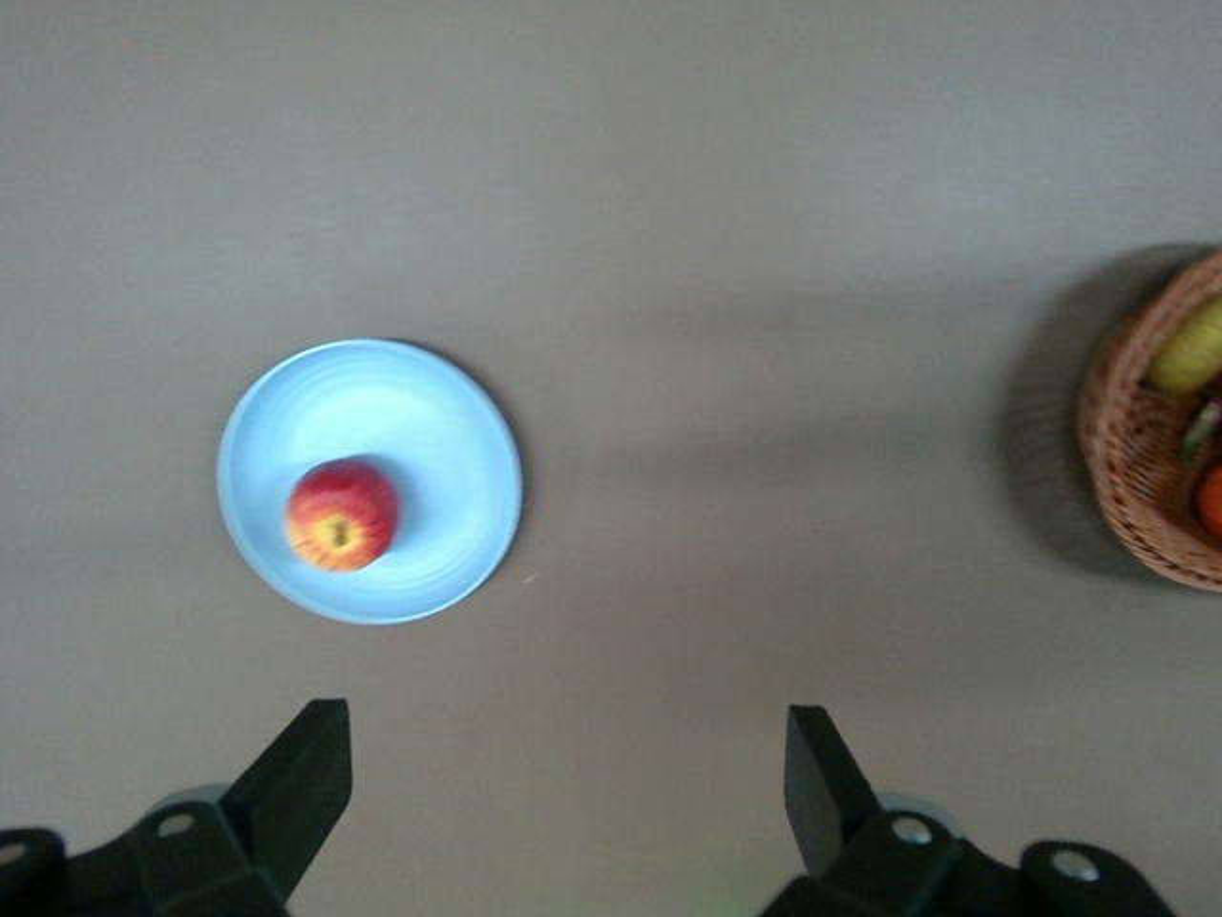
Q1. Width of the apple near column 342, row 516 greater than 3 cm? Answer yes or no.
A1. yes

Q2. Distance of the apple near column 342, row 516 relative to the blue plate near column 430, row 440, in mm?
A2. Just about 82 mm.

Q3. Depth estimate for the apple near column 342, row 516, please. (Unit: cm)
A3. The apple near column 342, row 516 sits about 45.9 cm away.

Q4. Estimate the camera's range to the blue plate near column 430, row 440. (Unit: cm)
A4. 50.9 cm or so.

